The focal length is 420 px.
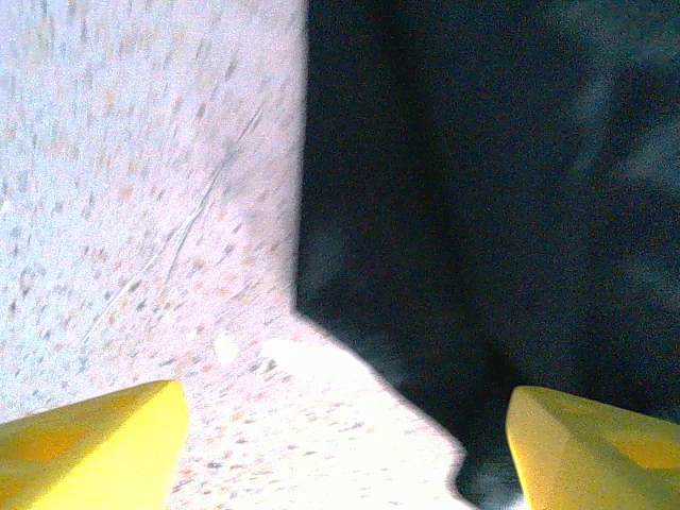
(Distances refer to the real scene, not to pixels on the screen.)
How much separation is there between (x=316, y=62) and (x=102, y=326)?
13.7cm

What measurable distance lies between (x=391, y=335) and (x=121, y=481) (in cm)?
11.7

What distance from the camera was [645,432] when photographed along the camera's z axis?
0.225 feet

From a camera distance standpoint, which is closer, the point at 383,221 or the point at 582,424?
the point at 582,424

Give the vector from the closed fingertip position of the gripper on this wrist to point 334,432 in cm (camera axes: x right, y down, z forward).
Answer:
(-0.4, 4.5, 9.0)

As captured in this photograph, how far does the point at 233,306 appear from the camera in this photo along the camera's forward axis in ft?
0.560

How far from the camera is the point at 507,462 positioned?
165 mm

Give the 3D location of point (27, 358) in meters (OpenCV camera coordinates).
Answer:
(-0.134, 0.045, 0.175)

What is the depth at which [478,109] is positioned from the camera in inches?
5.98

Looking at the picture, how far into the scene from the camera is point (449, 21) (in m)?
0.147

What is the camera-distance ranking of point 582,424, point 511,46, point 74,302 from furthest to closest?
1. point 74,302
2. point 511,46
3. point 582,424

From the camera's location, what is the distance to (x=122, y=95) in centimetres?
15.3

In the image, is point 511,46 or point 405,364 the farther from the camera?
point 405,364

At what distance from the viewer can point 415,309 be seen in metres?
0.168

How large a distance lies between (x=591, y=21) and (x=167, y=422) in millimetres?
185

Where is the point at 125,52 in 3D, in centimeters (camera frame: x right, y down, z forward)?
(-7.8, -7.4, 15.0)

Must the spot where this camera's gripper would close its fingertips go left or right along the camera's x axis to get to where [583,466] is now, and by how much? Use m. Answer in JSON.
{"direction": "right", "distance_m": 0.037}

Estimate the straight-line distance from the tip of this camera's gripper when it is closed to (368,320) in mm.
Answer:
78

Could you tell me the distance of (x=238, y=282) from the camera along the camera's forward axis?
169 mm

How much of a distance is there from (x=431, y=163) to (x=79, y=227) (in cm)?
14.1

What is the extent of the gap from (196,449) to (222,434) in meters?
0.015

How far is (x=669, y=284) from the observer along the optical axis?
165 mm

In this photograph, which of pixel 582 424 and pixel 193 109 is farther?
pixel 193 109

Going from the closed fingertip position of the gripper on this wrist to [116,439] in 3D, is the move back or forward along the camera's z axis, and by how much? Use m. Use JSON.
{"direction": "back", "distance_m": 0.026}

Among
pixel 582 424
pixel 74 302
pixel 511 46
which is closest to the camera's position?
pixel 582 424

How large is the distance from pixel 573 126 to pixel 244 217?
13.0cm

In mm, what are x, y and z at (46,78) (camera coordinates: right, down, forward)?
(-109, -65, 151)
